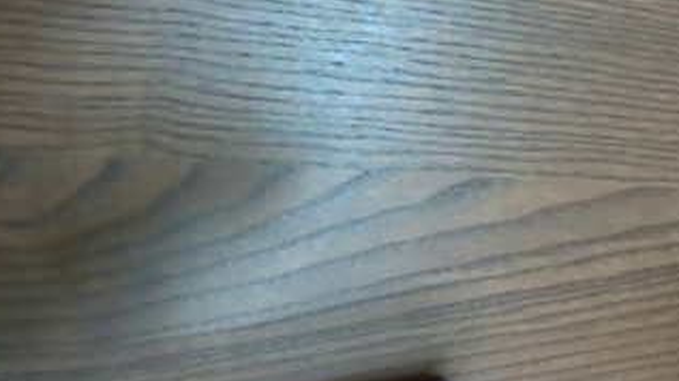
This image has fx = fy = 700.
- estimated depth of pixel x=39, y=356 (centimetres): 26.2
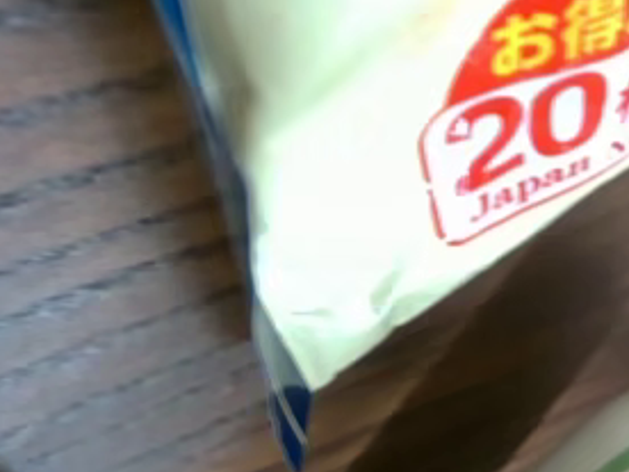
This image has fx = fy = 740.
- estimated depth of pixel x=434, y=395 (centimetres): 13.6
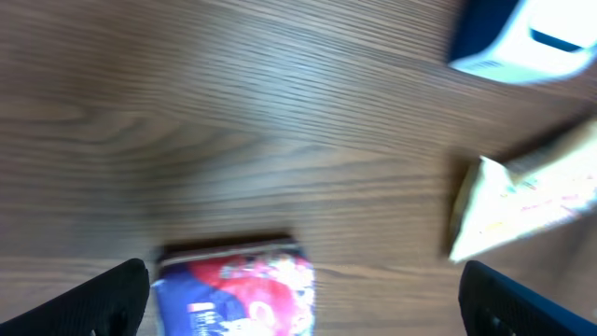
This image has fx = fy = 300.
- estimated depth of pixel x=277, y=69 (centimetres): 24.5
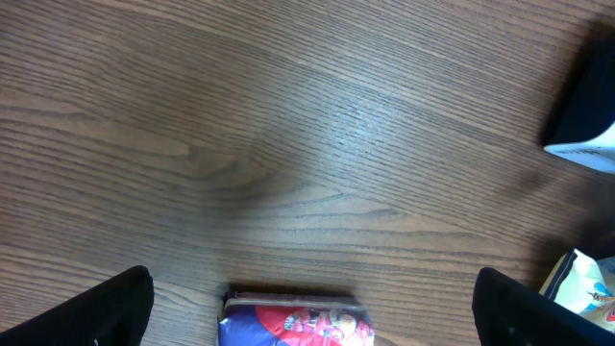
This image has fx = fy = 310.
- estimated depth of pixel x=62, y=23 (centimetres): 22.6
